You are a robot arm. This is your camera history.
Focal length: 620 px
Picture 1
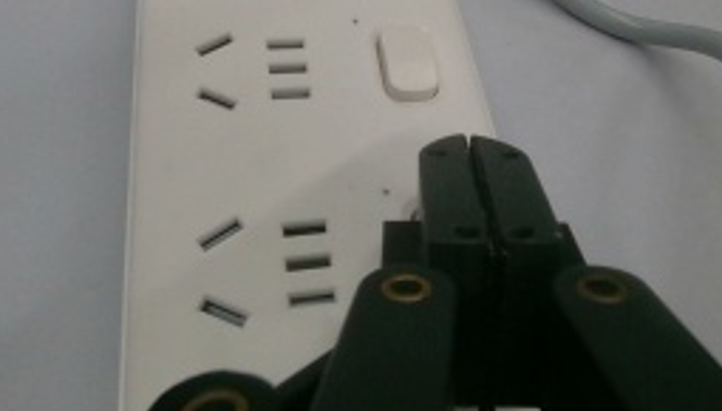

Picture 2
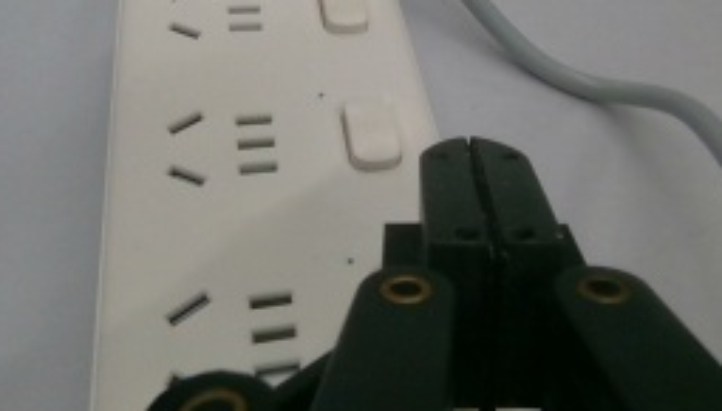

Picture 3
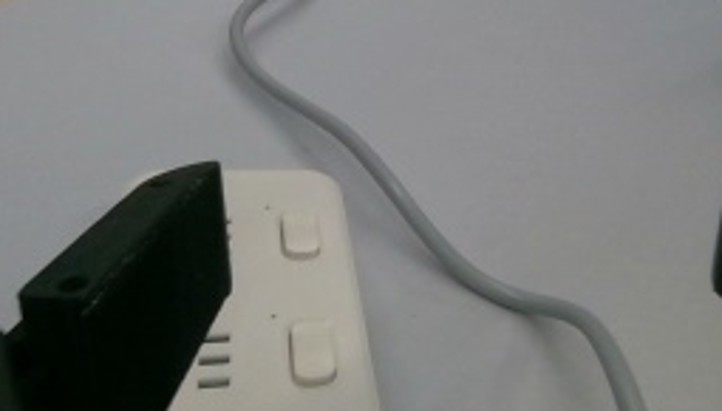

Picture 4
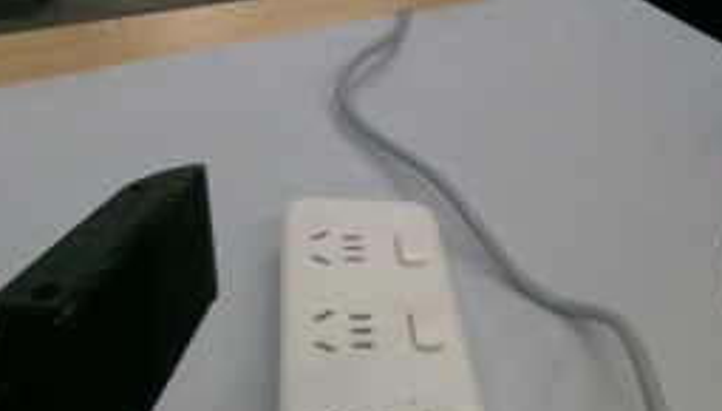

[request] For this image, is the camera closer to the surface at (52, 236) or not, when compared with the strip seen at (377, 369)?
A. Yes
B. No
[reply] B. No
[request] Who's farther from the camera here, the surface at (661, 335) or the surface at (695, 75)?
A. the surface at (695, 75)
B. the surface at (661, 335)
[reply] A. the surface at (695, 75)
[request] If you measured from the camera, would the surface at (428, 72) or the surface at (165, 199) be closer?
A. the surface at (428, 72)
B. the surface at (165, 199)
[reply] B. the surface at (165, 199)
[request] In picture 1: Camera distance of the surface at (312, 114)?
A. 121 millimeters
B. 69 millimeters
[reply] A. 121 millimeters
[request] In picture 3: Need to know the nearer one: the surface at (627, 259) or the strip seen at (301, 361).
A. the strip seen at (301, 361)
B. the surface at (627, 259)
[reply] A. the strip seen at (301, 361)
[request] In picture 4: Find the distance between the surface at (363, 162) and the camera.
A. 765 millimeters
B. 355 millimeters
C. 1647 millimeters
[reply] B. 355 millimeters
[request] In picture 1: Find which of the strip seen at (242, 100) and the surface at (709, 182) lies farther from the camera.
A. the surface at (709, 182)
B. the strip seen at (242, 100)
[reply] A. the surface at (709, 182)
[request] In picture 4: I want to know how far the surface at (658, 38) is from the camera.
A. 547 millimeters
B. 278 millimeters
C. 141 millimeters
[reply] A. 547 millimeters
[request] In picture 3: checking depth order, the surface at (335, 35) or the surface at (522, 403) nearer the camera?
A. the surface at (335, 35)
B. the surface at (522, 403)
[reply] B. the surface at (522, 403)
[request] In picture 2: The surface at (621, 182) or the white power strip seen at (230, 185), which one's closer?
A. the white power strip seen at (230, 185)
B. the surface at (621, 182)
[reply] A. the white power strip seen at (230, 185)
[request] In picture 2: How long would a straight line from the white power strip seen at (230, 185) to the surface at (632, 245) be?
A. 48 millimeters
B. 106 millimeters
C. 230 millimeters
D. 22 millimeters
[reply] B. 106 millimeters
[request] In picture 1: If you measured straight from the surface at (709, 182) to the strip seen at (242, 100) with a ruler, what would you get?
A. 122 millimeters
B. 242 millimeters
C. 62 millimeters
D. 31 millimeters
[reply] A. 122 millimeters
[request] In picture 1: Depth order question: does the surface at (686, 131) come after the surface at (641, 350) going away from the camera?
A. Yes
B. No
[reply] A. Yes
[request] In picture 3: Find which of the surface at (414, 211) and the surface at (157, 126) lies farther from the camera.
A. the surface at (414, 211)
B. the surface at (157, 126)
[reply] B. the surface at (157, 126)
